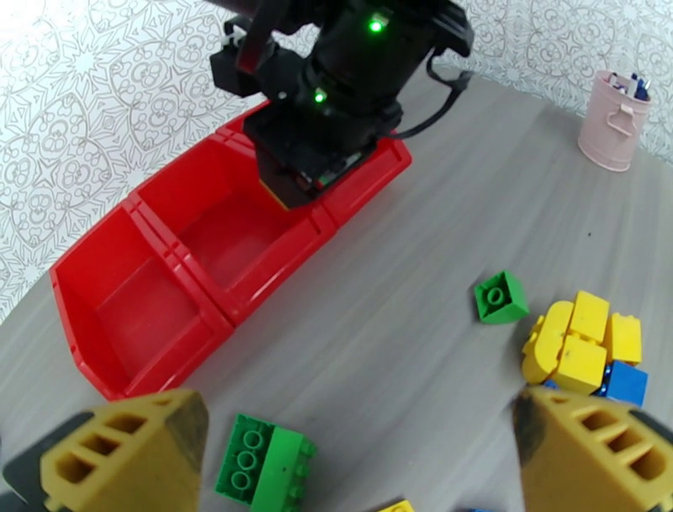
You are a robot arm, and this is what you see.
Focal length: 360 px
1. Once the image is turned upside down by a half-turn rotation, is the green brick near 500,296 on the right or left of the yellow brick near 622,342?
right
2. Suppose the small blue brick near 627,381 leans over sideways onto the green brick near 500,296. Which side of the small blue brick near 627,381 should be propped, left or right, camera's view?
left
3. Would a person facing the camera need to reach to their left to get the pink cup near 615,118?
yes
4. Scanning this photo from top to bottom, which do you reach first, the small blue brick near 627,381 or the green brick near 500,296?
the green brick
